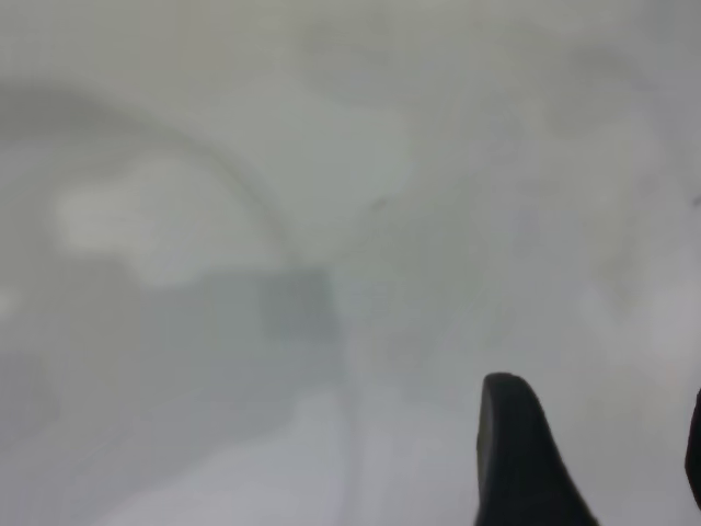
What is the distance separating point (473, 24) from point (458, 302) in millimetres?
104

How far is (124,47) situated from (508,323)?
17.2 centimetres

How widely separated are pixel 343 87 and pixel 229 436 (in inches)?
4.79

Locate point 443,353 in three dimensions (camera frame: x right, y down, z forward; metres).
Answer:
(0.033, 0.032, 0.257)

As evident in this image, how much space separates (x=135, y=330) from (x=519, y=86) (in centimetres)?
17.0

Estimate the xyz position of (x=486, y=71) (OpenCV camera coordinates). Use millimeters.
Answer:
(49, -75, 255)

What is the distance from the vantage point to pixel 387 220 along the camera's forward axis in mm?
239

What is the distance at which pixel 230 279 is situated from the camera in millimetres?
213

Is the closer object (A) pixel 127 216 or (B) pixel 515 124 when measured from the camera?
(A) pixel 127 216

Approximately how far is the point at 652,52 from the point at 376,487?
222 mm

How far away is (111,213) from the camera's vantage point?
19.3 centimetres

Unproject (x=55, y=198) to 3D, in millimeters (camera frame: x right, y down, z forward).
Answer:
(-83, -20, 185)

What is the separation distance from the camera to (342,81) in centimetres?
22.6

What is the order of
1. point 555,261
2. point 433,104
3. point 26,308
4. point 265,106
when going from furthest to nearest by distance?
point 555,261
point 433,104
point 265,106
point 26,308

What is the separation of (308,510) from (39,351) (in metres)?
0.105

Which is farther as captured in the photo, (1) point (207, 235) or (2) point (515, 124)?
(2) point (515, 124)

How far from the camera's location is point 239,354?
0.217m

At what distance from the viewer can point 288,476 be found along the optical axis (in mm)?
230

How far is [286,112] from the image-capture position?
21.7 centimetres

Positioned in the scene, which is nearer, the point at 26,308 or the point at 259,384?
the point at 26,308

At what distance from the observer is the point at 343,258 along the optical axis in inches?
9.13

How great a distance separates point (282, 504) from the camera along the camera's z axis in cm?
23.0

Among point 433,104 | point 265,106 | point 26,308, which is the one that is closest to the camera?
point 26,308
